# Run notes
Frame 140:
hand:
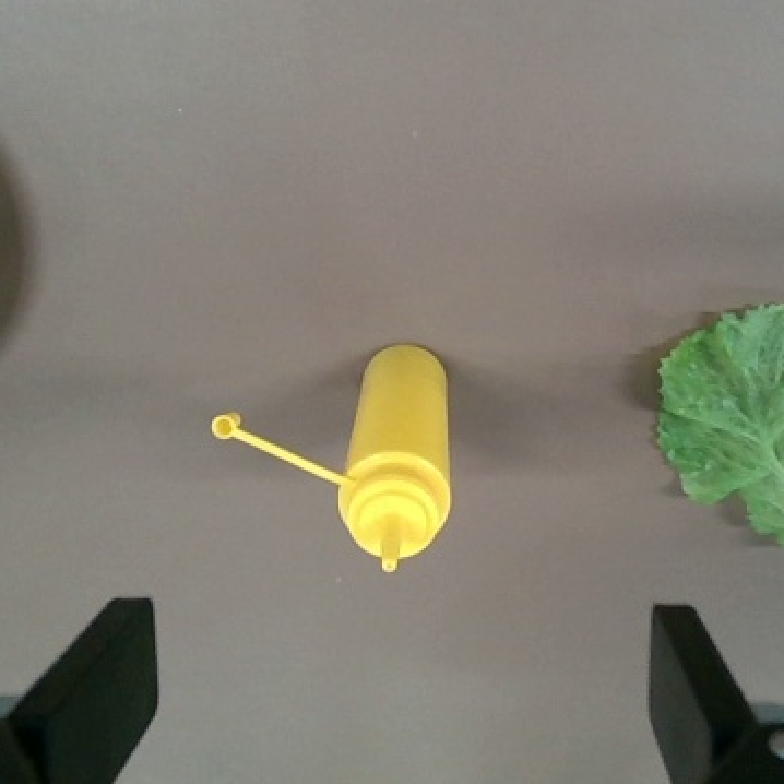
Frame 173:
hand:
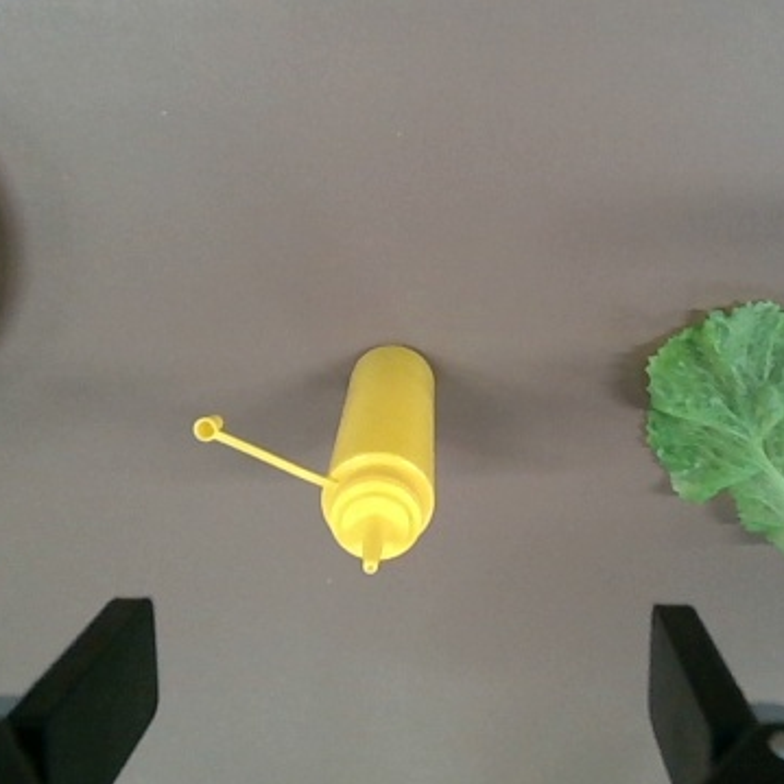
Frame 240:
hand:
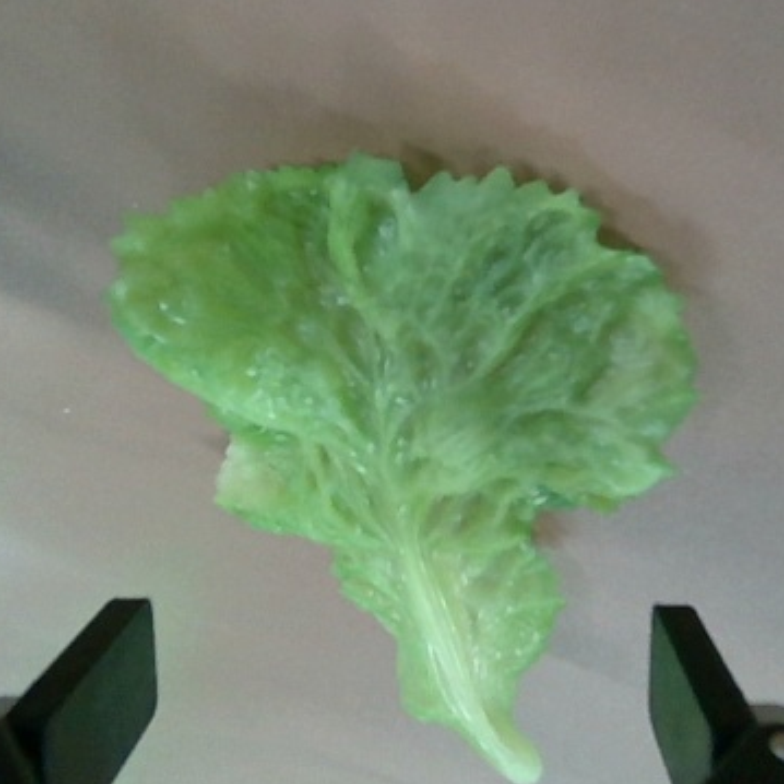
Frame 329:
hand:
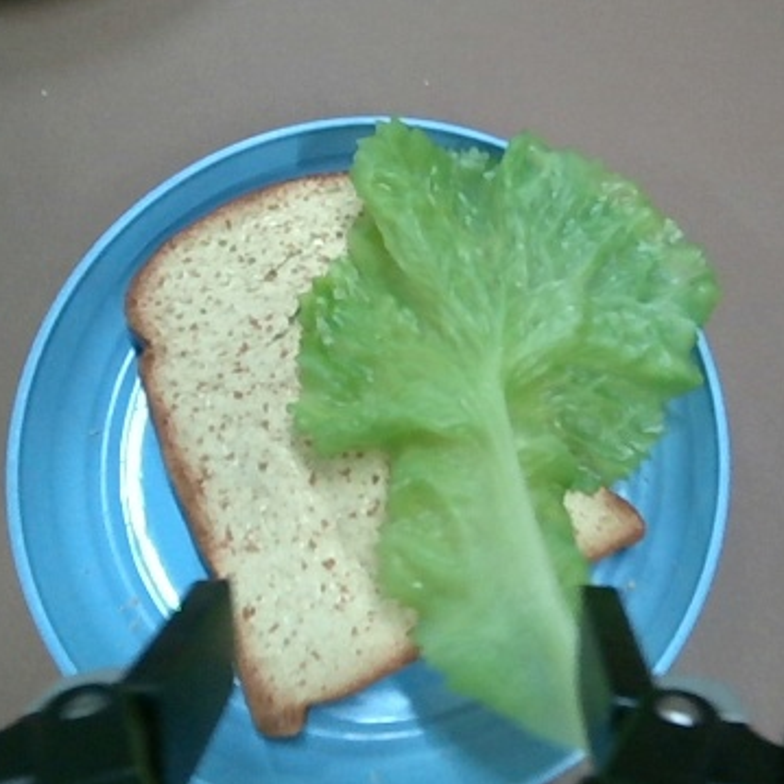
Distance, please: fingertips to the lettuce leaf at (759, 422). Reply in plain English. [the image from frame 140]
roughly 13.9 inches
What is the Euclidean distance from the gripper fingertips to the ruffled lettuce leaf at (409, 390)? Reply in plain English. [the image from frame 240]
Distance is 1.9 inches.
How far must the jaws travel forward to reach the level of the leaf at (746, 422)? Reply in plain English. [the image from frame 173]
Around 12.0 inches to go.
